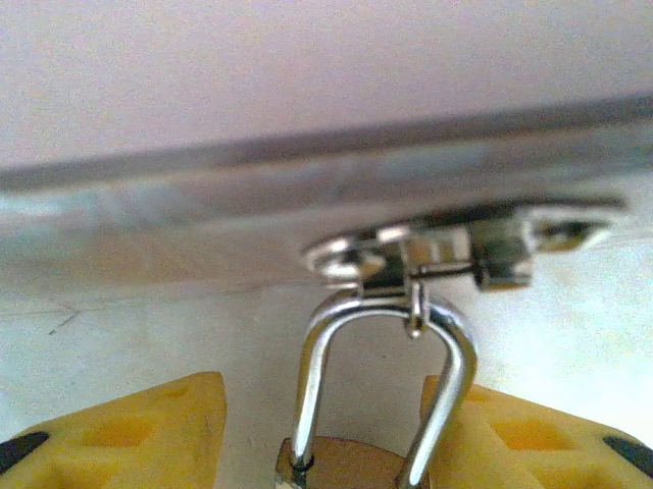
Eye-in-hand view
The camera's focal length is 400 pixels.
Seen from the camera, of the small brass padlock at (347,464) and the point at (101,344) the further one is the point at (101,344).
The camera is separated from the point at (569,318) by 10.2 cm.
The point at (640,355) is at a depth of 10.0 cm.
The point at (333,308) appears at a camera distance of 5.5 cm.
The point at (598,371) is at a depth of 10.0 cm.
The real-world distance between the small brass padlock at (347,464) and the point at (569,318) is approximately 6.7 cm.
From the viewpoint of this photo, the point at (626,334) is 10.1 cm away.
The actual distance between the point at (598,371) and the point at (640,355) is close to 1.1 cm.
